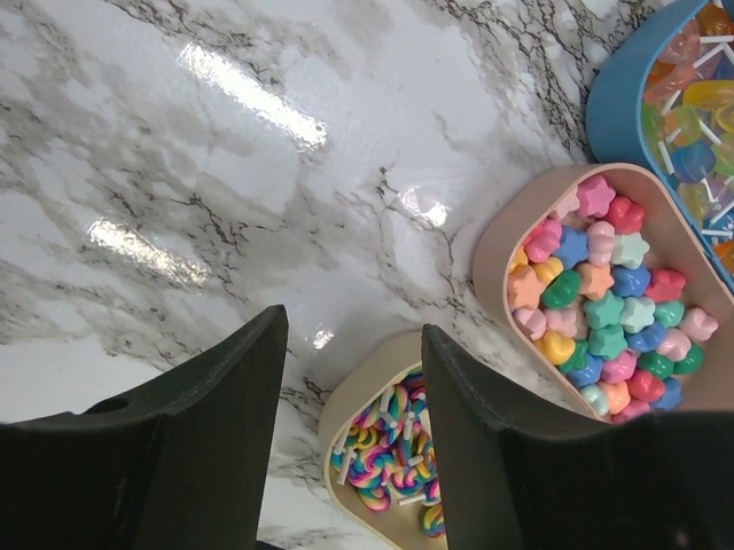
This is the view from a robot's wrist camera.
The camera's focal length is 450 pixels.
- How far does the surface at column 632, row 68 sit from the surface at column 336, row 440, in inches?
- 8.8 inches
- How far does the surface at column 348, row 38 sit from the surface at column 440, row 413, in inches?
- 7.0 inches
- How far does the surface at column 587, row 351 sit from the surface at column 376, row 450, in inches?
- 5.5 inches
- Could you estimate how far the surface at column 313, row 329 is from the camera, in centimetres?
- 24.1 centimetres
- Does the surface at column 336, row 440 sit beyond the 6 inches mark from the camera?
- yes
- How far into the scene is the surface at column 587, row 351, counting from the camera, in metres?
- 0.270 metres
